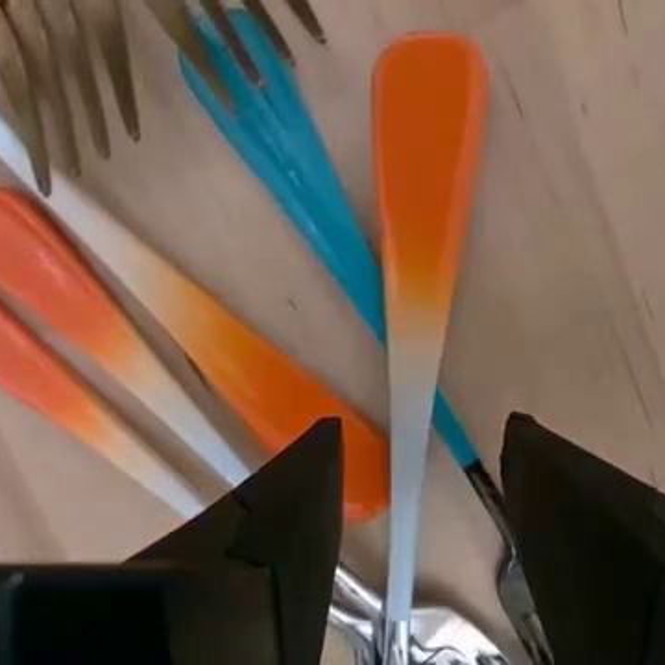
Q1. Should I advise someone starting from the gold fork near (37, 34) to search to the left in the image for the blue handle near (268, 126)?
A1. no

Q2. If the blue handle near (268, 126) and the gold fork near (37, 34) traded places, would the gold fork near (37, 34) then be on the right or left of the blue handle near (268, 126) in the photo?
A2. right

